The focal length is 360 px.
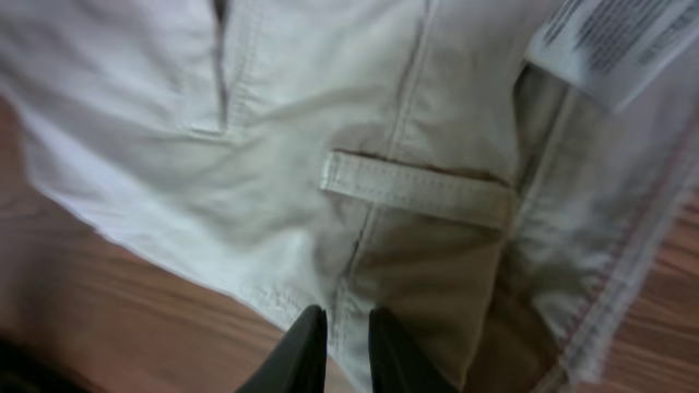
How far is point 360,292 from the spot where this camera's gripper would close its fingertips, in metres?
0.071

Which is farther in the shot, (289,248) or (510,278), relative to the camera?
(289,248)

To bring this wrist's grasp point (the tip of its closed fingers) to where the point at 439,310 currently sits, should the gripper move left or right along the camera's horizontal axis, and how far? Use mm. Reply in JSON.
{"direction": "right", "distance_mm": 40}

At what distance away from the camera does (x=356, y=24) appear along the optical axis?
144mm

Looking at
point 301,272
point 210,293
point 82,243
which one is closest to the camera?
point 301,272

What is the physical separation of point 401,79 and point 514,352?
0.429ft

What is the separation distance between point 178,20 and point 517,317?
0.214m

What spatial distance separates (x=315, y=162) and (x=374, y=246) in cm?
4.8

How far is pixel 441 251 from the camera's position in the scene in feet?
0.502

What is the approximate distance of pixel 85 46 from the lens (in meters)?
0.206

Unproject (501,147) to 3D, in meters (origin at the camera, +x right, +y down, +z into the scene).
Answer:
(0.061, -0.018, 0.138)

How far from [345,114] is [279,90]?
36mm

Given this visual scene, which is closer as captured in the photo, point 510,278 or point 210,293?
point 510,278

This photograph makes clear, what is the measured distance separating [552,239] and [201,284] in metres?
0.202

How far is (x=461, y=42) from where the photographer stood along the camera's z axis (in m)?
0.133

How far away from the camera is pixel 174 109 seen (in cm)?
19.4

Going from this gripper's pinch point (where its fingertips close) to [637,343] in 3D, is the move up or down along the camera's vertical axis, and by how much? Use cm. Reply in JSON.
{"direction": "down", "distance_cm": 2.6}

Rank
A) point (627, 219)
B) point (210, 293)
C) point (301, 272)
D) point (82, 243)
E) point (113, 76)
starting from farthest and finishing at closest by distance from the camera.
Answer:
point (82, 243), point (210, 293), point (113, 76), point (301, 272), point (627, 219)

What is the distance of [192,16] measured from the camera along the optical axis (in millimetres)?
171

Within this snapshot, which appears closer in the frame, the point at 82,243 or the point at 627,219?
the point at 627,219

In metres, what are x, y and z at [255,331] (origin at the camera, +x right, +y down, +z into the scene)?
(-0.059, 0.088, 0.228)

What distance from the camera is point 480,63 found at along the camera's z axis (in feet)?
0.435

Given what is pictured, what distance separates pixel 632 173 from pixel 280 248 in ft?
0.502

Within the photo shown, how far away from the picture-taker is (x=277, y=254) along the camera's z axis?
0.185m

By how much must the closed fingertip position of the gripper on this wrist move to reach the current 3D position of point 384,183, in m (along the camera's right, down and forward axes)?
(0.017, -0.040, 0.059)

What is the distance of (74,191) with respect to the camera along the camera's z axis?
0.806ft

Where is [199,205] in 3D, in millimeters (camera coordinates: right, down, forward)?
(-82, 6, 198)
